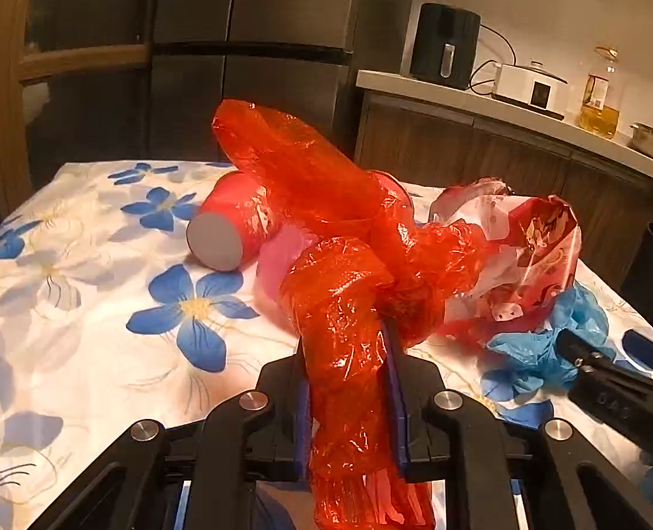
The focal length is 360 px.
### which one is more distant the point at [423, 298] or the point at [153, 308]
the point at [153, 308]

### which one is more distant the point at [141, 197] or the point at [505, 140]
the point at [505, 140]

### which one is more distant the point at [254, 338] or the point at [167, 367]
the point at [254, 338]

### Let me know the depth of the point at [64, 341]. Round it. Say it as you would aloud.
eighteen centimetres

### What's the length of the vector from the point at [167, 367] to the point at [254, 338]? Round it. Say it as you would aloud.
six centimetres

